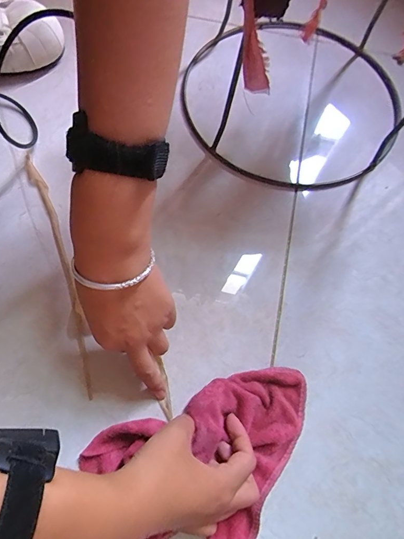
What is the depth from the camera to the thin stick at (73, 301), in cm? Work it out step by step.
Edges: (25, 156), (92, 397)
Physical size across the view ≈ 26.8 cm
Size in pixels = √((92 - 25)² + (397 - 156)²) = 250 px
Focal length ≈ 360 px
Depth = focal length · physical size / size in pixels = 360 · 26.8 / 250 = 38.6 cm
